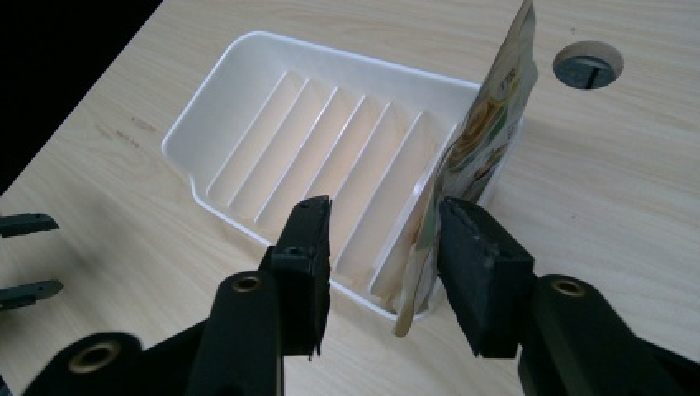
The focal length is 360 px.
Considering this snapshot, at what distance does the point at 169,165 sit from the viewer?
15.65 inches

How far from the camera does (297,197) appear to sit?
0.918 ft

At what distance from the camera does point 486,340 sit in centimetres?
7.3

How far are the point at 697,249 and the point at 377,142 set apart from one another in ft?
0.707

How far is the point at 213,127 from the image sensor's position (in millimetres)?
300

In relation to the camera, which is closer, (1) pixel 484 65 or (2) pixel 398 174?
(2) pixel 398 174

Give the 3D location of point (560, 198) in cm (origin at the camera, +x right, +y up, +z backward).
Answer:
(15.3, -0.1, -26.0)

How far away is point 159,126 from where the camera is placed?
0.428 metres

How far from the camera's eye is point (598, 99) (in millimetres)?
277

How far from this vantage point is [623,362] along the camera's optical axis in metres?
0.050

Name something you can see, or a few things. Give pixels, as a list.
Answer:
- flat printed packet [486,124]

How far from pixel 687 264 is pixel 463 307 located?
0.765 ft

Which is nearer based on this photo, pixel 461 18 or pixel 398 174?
pixel 398 174

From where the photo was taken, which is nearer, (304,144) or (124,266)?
(304,144)

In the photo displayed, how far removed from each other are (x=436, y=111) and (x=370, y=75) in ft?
0.174

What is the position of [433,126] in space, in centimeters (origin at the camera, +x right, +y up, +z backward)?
(6.2, 5.3, -26.4)

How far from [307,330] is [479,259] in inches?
1.52

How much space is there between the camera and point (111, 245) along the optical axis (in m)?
0.381
